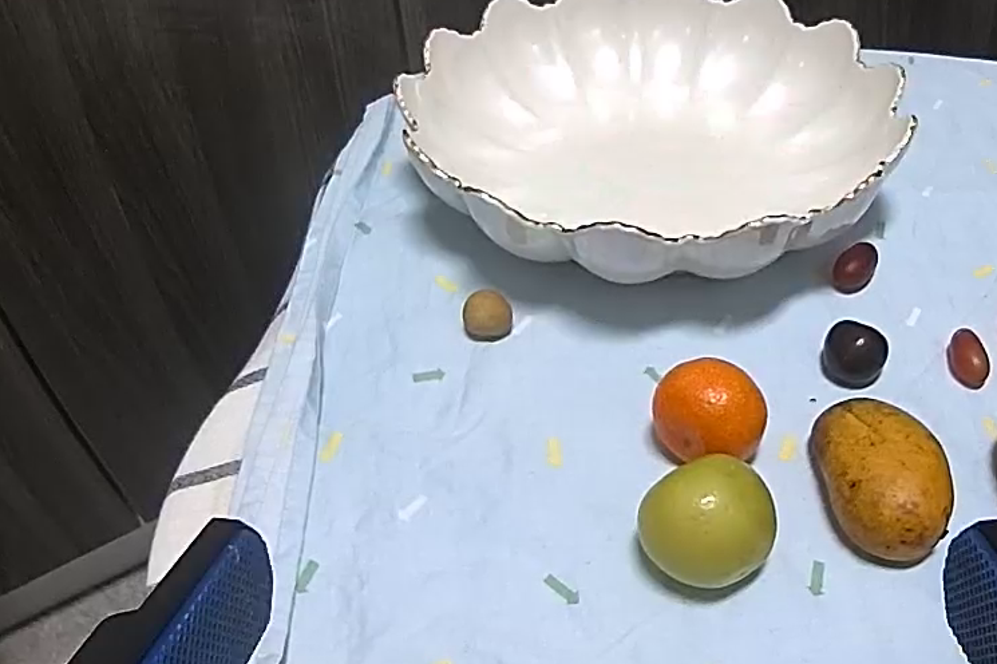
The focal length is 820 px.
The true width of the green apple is 4.7cm.
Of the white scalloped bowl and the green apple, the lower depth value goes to the green apple.
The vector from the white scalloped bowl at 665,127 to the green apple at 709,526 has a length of 31.5cm.
